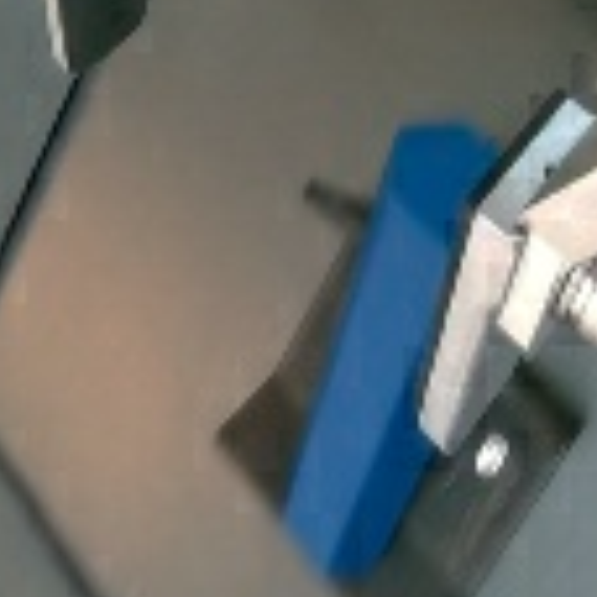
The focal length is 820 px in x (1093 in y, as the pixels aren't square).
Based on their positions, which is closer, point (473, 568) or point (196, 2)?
point (473, 568)

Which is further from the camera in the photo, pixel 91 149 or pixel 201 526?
pixel 91 149

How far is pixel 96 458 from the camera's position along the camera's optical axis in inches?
17.70

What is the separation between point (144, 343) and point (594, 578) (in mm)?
236

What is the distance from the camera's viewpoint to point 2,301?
477 millimetres

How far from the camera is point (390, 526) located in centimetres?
34.1

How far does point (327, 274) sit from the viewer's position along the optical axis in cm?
39.0

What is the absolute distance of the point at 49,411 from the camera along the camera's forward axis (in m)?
0.463

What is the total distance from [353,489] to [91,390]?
0.195m

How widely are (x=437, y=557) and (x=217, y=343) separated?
13.5 centimetres

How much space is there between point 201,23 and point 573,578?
0.267 m

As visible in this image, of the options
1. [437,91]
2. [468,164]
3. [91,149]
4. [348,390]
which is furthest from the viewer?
[91,149]

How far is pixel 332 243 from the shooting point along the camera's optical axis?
0.396m

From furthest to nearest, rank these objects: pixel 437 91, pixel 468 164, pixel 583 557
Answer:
pixel 437 91 > pixel 583 557 > pixel 468 164

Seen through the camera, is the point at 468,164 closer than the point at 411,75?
Yes

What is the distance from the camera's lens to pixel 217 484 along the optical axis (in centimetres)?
41.9

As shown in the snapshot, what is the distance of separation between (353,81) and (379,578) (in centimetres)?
17.3

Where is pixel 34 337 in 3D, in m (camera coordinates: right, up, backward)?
(-0.155, -0.017, -0.467)

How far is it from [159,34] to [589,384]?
9.86 inches

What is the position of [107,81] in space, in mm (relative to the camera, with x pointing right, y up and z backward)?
(-106, 90, -449)

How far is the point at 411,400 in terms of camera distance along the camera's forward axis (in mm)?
284

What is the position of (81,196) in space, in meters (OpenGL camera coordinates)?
(-0.123, 0.043, -0.455)

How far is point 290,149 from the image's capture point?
0.406 m
